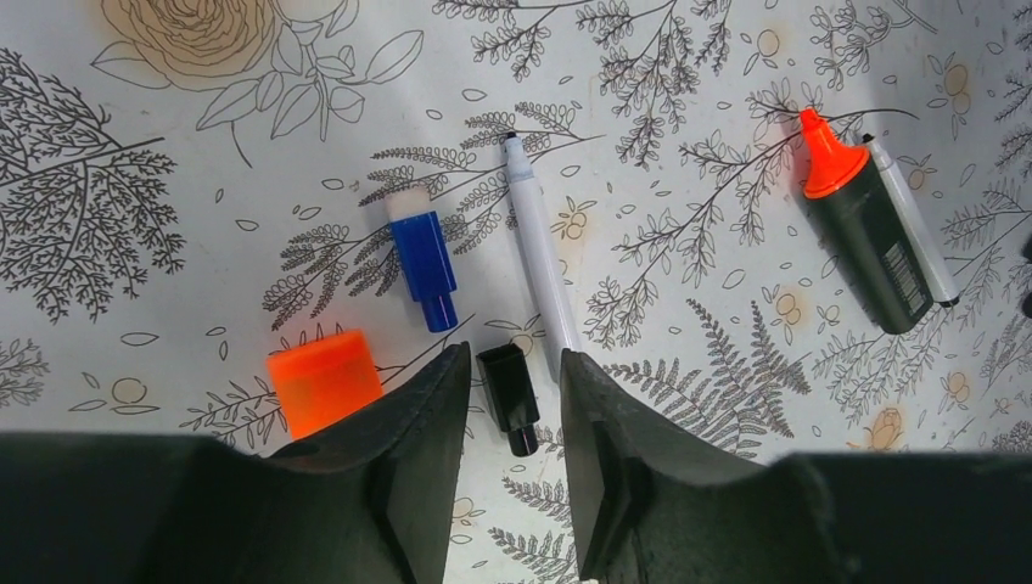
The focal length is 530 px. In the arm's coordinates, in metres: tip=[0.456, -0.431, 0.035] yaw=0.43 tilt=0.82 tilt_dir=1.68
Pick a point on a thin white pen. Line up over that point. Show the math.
Thin white pen: at (943, 288)
Where the gripper would land: (503, 358)
Gap right in the picture ≈ 0.187 m
Gap up in the picture ≈ 0.017 m
Picture right, in the arm's axes = (cos(yaw), sin(yaw)) = (cos(0.43), sin(0.43)) = (0.909, 0.417)
Picture up, in the arm's axes = (-sin(yaw), cos(yaw)) = (-0.417, 0.909)
Move = gap right × picture right + gap up × picture up = 0.187 × (0.909, 0.417) + 0.017 × (-0.417, 0.909) = (0.163, 0.093) m
New position = tip + move = (0.456, -0.431) + (0.163, 0.093) = (0.619, -0.338) m
Distance to move = √(0.163² + 0.093²) = 0.188 m
Lined up to begin with (within 0.02 m)? 0.188 ≥ 0.02, so no
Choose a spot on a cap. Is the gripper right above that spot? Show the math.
Cap: at (324, 376)
Where the gripper would land: (503, 358)
Gap right in the picture ≈ -0.050 m
Gap up in the picture ≈ -0.001 m
Picture right, in the arm's axes = (cos(yaw), sin(yaw)) = (cos(0.43), sin(0.43)) = (0.909, 0.417)
Picture up, in the arm's axes = (-sin(yaw), cos(yaw)) = (-0.417, 0.909)
Move = gap right × picture right + gap up × picture up = -0.050 × (0.909, 0.417) + (-0.001) × (-0.417, 0.909) = (-0.045, -0.022) m
New position = tip + move = (0.456, -0.431) + (-0.045, -0.022) = (0.411, -0.453) m
Distance to move = √((-0.045)² + (-0.022)²) = 0.050 m
Lined up (within 0.02 m)? 0.050 ≥ 0.02, so no
